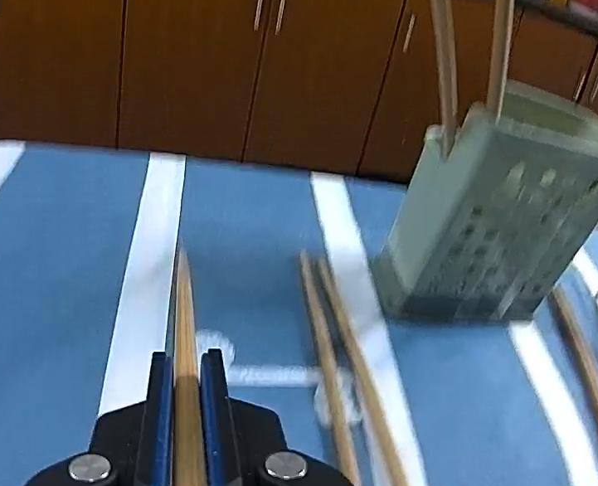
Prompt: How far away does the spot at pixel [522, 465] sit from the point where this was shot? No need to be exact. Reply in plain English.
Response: Relative to the camera, the spot at pixel [522, 465] sits at a depth of 256 millimeters.

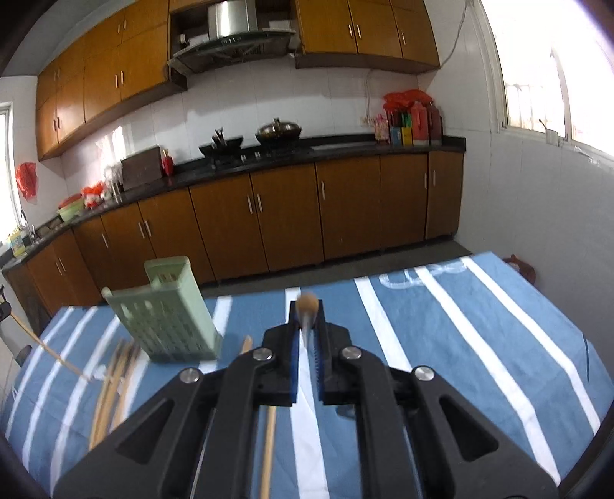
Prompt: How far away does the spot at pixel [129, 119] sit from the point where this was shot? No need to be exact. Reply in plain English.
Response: Relative to the camera, the spot at pixel [129, 119] sits at a depth of 1376 millimeters.

